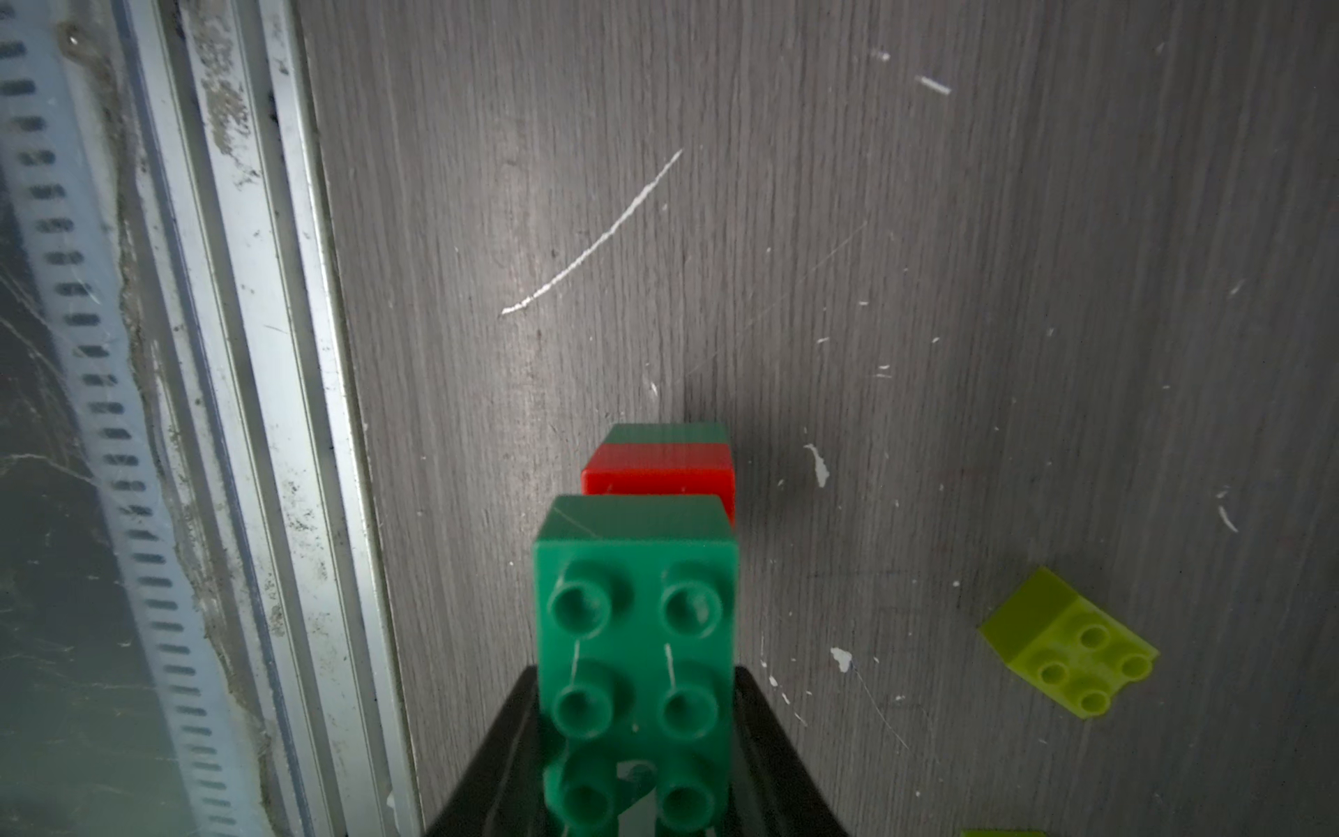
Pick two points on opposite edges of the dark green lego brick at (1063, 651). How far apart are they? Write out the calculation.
Real span ≈ 3.0 cm
Edges: (1037, 688), (1097, 607)
Span in pixels = √((1097 - 1037)² + (688 - 607)²) = 101 px
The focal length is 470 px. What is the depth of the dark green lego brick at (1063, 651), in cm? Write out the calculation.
Distance = focal length × real span / span in pixels = 470 × 3.0 / 101 = 14.0 cm
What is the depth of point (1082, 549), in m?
0.16
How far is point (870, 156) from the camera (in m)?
0.14
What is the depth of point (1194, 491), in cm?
15.3
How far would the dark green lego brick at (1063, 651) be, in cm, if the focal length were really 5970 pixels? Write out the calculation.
Distance = focal length × real span / span in pixels = 5970 × 3.0 / 101 = 177.3 cm
